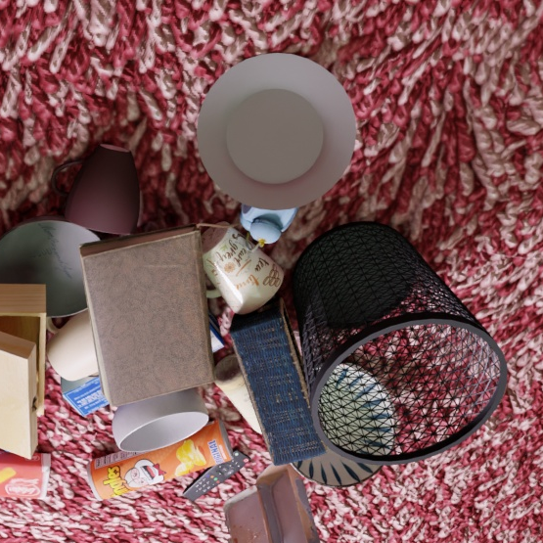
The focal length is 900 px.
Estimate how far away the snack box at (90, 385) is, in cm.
121.0
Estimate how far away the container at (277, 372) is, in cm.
115.2
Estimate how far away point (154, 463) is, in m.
1.303
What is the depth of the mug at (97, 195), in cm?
103.5
